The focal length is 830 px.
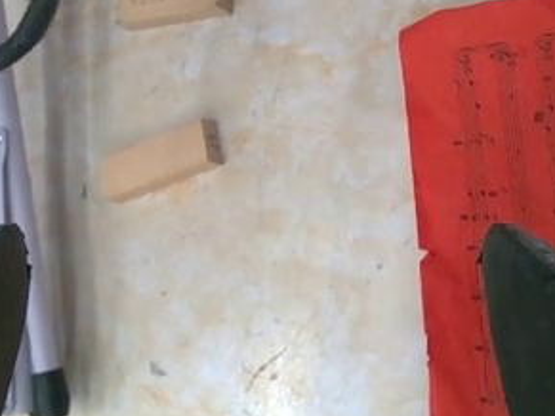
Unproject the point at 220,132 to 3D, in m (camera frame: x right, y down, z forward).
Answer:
(-0.031, -0.042, 0.451)

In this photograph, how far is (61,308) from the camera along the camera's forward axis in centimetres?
49.9

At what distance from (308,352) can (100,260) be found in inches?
5.77

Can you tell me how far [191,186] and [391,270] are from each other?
12.8 cm

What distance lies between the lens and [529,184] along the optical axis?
357mm

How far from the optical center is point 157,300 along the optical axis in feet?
1.516

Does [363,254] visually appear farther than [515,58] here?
Yes

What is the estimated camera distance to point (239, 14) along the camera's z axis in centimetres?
45.2

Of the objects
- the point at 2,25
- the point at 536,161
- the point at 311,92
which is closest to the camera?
the point at 536,161

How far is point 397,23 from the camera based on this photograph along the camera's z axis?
401 mm

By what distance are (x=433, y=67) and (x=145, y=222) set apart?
0.190m

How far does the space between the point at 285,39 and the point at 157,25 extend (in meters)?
0.089

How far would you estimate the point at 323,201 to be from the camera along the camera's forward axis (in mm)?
414

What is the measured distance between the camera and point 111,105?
0.496 m

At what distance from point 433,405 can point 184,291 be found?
153mm

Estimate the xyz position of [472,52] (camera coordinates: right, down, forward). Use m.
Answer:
(0.088, -0.071, 0.368)

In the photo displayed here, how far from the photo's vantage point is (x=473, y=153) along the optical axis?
1.209 feet

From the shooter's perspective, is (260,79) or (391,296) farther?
(260,79)

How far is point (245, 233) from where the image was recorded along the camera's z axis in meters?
0.436

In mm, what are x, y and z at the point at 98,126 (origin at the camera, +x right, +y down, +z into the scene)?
(-109, -50, 501)

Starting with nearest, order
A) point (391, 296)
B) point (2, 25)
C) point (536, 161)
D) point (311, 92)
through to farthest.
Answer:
point (536, 161) < point (391, 296) < point (311, 92) < point (2, 25)

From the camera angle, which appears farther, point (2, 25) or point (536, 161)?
point (2, 25)

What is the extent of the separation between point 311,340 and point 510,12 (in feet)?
0.594
